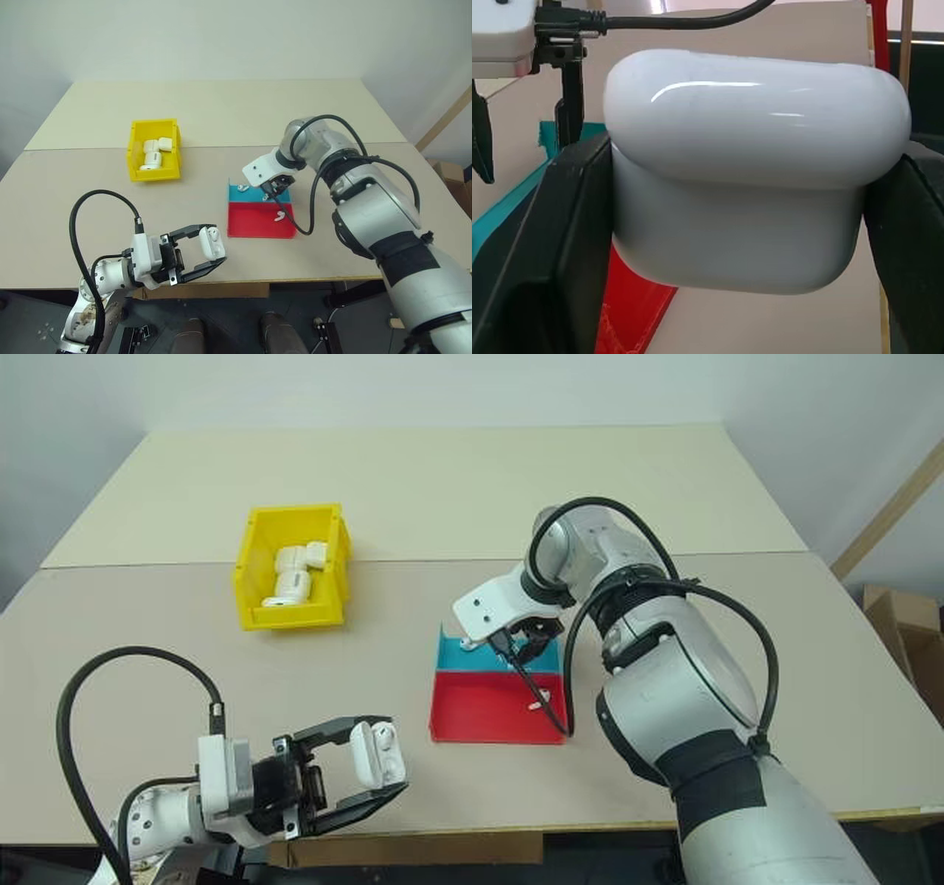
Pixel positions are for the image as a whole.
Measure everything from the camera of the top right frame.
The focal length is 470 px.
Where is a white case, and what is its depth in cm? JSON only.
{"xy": [757, 183], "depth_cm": 8.0}
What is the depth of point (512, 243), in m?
0.064
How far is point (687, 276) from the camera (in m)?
0.091
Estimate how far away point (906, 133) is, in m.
0.075
